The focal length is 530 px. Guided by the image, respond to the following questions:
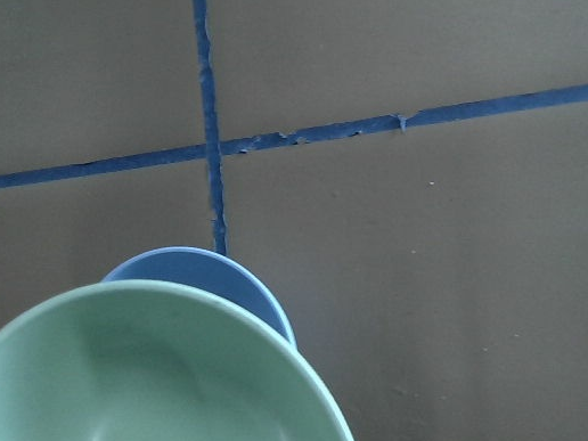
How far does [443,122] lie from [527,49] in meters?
0.067

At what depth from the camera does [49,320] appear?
185 millimetres

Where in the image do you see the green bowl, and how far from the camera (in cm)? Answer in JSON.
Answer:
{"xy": [145, 409], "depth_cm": 20.1}

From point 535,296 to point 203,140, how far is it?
9.29 inches

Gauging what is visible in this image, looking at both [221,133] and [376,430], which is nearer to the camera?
[376,430]

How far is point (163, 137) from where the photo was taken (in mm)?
374

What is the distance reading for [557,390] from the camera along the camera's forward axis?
0.298 meters

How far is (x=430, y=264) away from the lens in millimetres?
322

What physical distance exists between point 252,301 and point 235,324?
112mm

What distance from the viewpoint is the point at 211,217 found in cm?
35.9

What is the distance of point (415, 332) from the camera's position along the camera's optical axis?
320mm

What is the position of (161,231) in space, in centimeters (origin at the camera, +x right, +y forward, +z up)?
(-9.1, 36.7, -0.8)

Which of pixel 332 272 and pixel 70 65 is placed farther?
pixel 70 65

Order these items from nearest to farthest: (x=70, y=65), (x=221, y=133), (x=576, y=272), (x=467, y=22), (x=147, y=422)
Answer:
(x=147, y=422), (x=576, y=272), (x=467, y=22), (x=221, y=133), (x=70, y=65)

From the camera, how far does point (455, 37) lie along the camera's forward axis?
13.07 inches

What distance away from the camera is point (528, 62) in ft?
1.048

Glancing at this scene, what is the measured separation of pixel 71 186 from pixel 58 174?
0.046 feet

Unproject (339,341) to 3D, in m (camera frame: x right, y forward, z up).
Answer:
(0.028, 0.331, -0.076)
